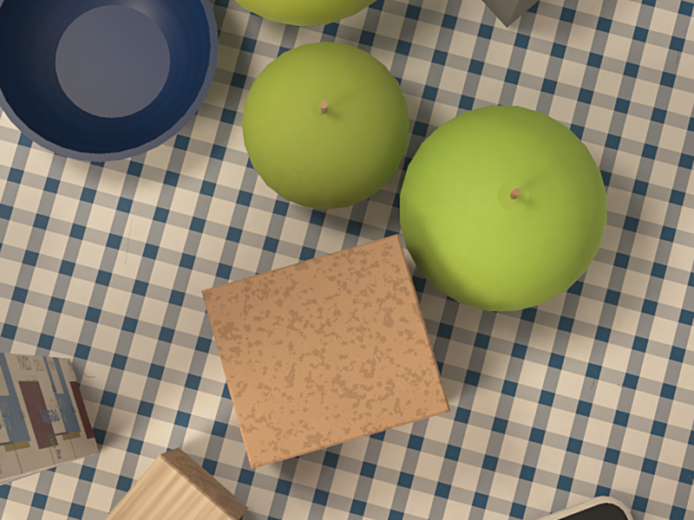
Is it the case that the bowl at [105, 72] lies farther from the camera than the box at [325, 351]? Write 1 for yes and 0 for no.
1
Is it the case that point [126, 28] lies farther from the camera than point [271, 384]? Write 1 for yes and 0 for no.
1
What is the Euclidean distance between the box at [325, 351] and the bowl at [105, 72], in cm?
About 15.7 centimeters
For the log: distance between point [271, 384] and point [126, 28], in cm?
About 16.7 centimeters
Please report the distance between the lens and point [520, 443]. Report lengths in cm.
About 54.1 centimeters
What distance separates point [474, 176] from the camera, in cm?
About 48.1 centimeters
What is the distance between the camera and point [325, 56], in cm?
About 50.2 centimeters
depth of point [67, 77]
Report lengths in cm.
About 55.0 centimeters
